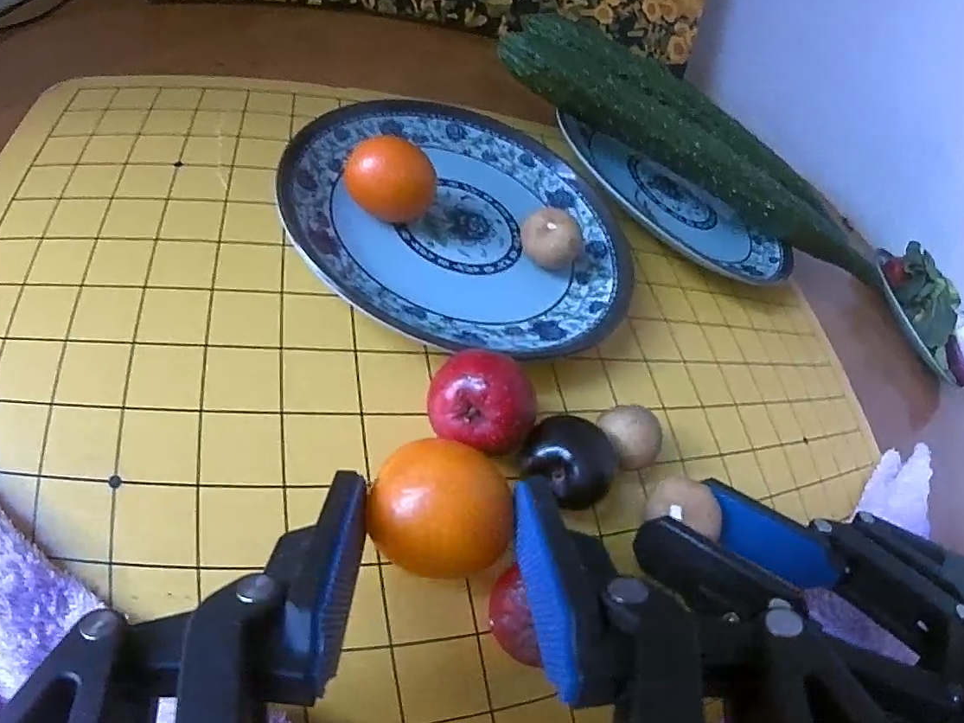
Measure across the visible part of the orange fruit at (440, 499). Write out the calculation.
Real span ≈ 3.2 cm
Endpoints: (440, 439), (440, 577)
Span in pixels = 577 - 439 = 138 px
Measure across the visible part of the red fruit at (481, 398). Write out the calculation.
Real span ≈ 3.0 cm
Endpoints: (430, 381), (535, 417)
Span in pixels = sqrt((535 - 430)^2 + (417 - 381)^2) = 111 px
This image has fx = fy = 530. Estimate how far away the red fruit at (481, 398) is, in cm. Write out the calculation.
Depth = focal length * real span / span in pixels = 530 * 3.0 / 111 = 14.3 cm
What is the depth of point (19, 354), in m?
0.128
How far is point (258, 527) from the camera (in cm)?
12.7
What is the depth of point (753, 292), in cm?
27.1
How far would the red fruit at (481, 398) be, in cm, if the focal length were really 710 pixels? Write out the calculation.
Depth = focal length * real span / span in pixels = 710 * 3.0 / 111 = 19.2 cm
